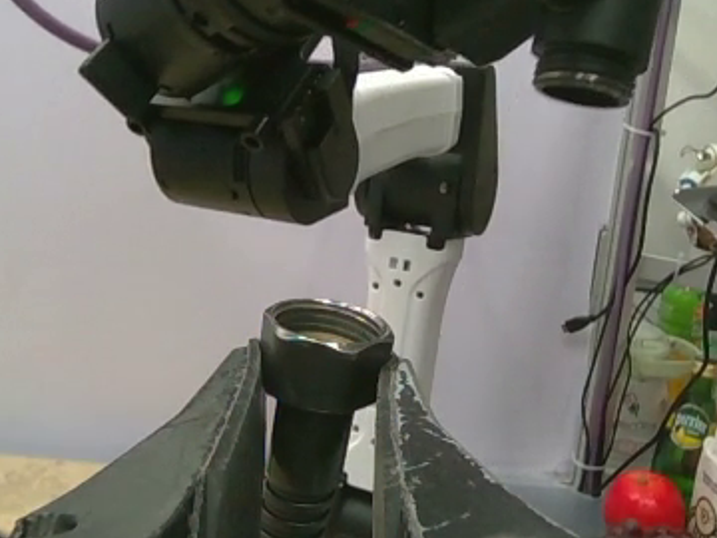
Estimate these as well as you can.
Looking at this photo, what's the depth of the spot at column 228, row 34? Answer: 0.253 meters
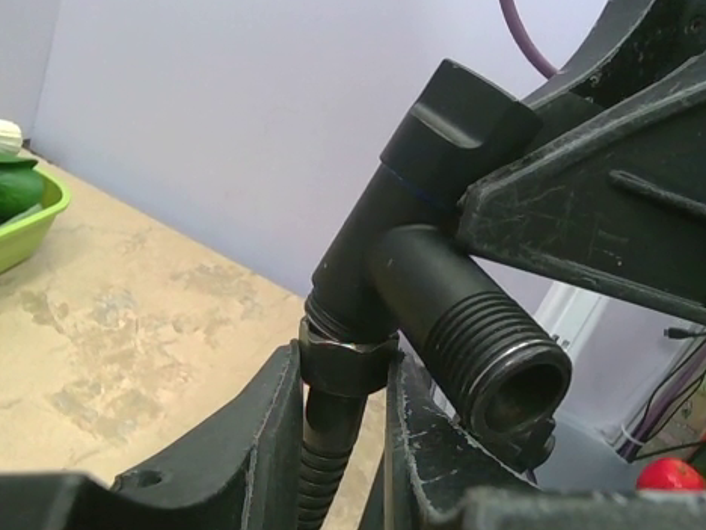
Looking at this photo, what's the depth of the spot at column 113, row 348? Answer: 0.608 meters
